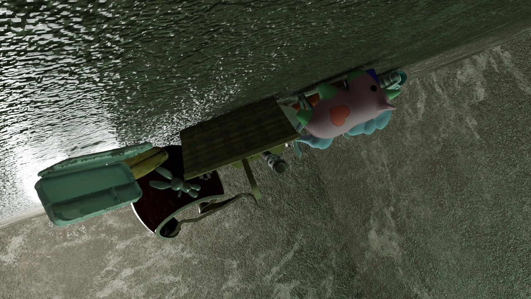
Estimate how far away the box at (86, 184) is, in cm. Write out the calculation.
Opposite edges: (34, 186), (152, 146)
True span ≈ 22.7 cm
Span in pixels = sqrt((152 - 34)^2 + (186 - 146)^2) = 125 px
Focal length ≈ 380 px
Distance = focal length * true span / span in pixels = 380 * 22.7 / 125 = 69.0 cm
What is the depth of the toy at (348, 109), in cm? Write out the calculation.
Opposite edges: (300, 123), (400, 90)
True span ≈ 23.2 cm
Span in pixels = sqrt((400 - 300)^2 + (123 - 90)^2) = 105 px
Distance = focal length * true span / span in pixels = 380 * 23.2 / 105 = 84.0 cm
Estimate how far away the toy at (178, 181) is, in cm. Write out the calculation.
Opposite edges: (155, 170), (199, 190)
True span ≈ 10.7 cm
Span in pixels = sqrt((199 - 155)^2 + (190 - 170)^2) = 48 px
Distance = focal length * true span / span in pixels = 380 * 10.7 / 48 = 84.7 cm
